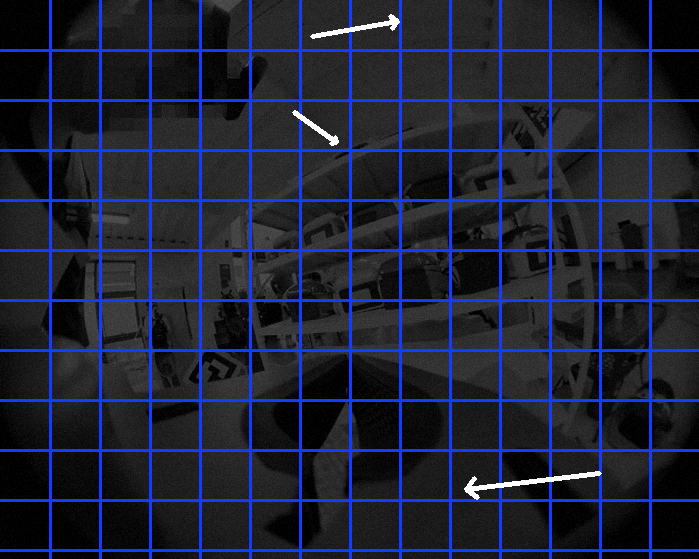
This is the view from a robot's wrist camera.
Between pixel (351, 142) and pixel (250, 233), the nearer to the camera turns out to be pixel (351, 142).
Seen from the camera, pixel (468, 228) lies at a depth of 1.02 m.
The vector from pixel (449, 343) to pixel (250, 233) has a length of 5.79 m.
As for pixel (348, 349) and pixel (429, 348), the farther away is pixel (348, 349).
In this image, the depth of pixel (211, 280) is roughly 3.30 m.
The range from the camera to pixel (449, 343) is 1.07 m.
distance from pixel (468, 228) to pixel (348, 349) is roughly 1.36 m
